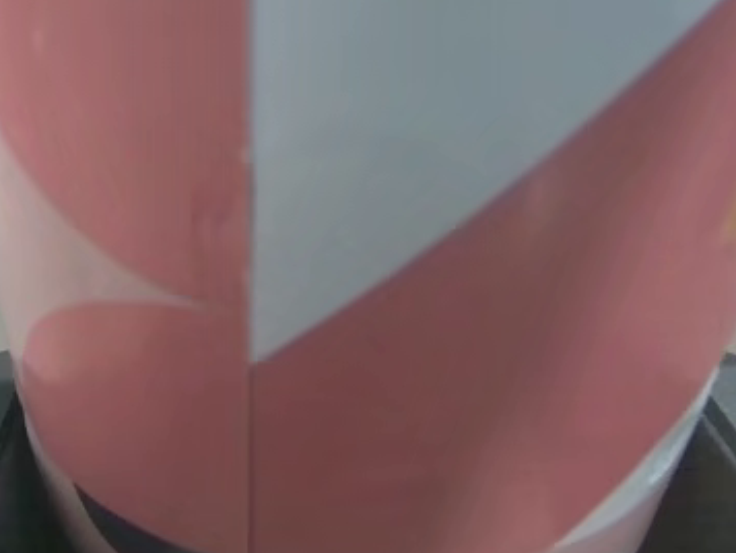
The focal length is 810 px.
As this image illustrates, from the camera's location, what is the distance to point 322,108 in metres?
0.046

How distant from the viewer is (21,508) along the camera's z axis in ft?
0.210

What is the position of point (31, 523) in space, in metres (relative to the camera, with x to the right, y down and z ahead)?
(-0.029, 0.021, 0.066)

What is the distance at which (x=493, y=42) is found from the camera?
46mm

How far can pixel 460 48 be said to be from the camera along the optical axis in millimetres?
46

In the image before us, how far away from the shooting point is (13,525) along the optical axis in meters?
0.062

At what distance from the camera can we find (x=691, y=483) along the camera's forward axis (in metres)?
0.070

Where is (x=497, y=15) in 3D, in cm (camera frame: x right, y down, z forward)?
(0.7, -1.4, 4.5)

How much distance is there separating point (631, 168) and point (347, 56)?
1.9 centimetres

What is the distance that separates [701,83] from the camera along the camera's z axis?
0.051 meters

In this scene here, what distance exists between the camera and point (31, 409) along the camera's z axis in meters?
0.060

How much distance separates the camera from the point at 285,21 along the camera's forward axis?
4.4cm

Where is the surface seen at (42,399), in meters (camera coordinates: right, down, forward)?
(-0.024, 0.009, 0.057)
